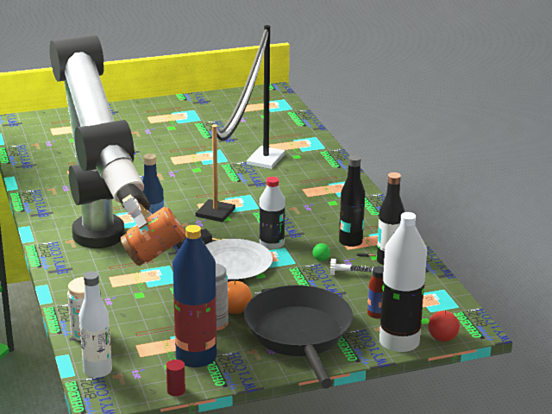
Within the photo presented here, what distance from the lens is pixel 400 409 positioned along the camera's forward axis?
3403 millimetres

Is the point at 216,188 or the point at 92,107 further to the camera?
the point at 216,188

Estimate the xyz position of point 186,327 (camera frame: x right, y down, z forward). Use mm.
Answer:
(-185, 249, 2504)

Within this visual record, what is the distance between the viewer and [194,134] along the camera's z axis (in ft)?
11.723

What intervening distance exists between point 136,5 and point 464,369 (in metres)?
3.499

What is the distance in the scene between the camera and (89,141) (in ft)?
8.565

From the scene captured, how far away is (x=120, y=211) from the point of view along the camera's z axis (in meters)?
3.150

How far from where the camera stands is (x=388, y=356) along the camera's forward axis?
8.503ft

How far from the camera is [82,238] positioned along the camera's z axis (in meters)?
2.973

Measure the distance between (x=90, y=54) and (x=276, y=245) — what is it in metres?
0.645

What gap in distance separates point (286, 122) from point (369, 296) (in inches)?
42.02

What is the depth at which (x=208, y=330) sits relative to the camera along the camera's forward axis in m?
2.518

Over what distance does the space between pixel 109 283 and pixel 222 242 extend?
1.025 feet

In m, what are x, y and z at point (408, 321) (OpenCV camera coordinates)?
(0.282, 0.243, 2.572)

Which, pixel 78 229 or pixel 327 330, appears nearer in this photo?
pixel 327 330

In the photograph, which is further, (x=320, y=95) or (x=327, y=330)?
(x=320, y=95)

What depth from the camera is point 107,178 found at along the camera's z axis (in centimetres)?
260.4
